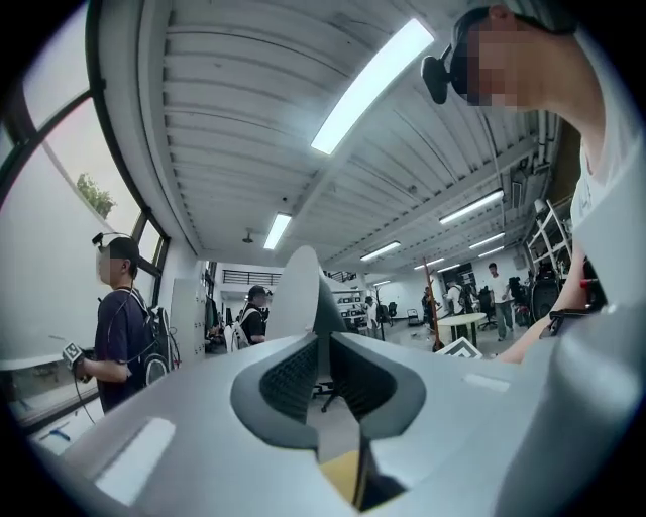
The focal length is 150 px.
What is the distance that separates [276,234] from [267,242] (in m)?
0.335

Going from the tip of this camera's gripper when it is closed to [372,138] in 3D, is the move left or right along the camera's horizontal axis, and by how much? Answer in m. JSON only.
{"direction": "right", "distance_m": 0.521}

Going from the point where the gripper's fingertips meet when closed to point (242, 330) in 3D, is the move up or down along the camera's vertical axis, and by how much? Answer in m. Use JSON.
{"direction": "down", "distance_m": 0.726}

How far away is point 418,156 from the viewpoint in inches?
59.27

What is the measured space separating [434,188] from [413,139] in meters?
1.090

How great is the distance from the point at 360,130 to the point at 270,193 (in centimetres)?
143.8

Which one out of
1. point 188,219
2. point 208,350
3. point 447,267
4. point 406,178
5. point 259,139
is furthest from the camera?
point 447,267

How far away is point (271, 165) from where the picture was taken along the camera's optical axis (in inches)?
62.07

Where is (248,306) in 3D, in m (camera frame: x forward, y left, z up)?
(1.632, 0.863, -0.565)

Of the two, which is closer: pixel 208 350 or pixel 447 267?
pixel 208 350

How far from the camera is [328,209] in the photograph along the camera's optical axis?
8.230 ft

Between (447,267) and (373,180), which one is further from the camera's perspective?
(447,267)

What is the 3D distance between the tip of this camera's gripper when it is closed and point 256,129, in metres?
1.781

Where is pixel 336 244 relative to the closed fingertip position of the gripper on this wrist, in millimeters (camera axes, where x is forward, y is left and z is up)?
(3779, -341, 391)

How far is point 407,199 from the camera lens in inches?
90.99

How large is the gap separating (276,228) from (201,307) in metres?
2.130

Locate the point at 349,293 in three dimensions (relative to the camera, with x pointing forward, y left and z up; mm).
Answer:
(4521, -809, -1074)

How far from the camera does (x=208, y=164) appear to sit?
1377 millimetres

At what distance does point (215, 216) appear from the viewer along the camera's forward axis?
2304 mm

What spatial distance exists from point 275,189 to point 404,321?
5460 millimetres

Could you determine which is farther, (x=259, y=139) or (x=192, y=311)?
(x=192, y=311)

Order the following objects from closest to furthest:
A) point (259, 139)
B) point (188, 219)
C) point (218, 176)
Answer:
point (259, 139) < point (218, 176) < point (188, 219)

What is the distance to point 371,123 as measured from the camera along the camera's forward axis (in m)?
1.151

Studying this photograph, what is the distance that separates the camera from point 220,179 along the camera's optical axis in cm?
162.3

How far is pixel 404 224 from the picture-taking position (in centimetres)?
277.0

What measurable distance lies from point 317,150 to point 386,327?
5253 mm

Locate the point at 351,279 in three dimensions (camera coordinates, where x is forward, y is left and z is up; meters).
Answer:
(5.026, -0.961, -0.711)
